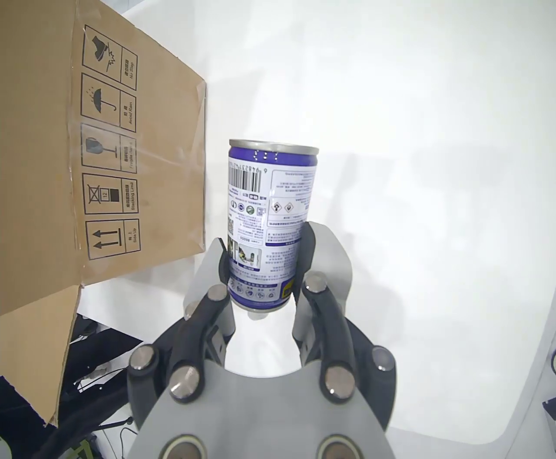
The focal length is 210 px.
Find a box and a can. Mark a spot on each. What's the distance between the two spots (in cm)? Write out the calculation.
Box: at (109, 173), depth ≈ 18.5 cm
Can: at (269, 196), depth ≈ 9.3 cm
Offset in the image plane ≈ 14.8 cm
Depth offset = 18.5 - 9.3 = 9.2 cm
Straight-line distance = √(offset in the image plane² + depth offset²) = √(14.8² + 9.2²) = 17.4 cm
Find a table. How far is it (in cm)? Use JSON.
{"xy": [412, 173], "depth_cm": 20.9}
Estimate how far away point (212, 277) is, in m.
0.099
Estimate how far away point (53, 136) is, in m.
0.142
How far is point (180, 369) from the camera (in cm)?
6.3
